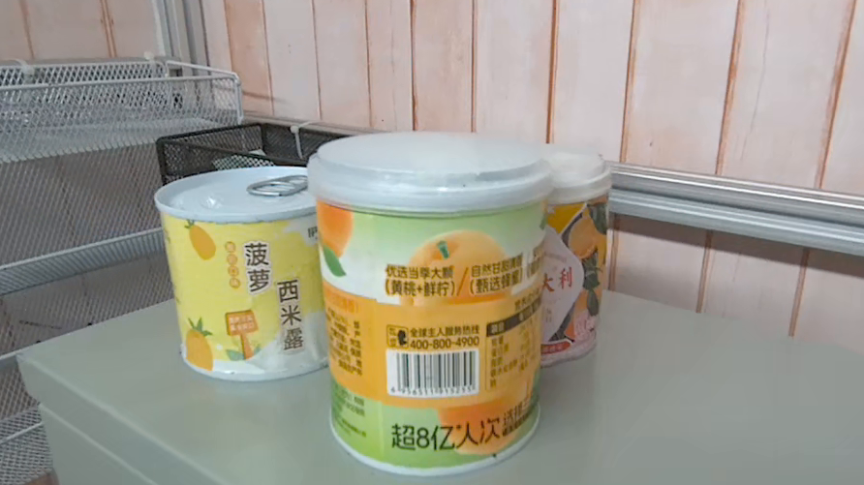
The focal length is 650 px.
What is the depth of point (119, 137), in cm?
55.4
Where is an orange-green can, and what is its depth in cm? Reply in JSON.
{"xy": [431, 317], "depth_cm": 18.5}
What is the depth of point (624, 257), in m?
0.527
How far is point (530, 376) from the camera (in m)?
0.212
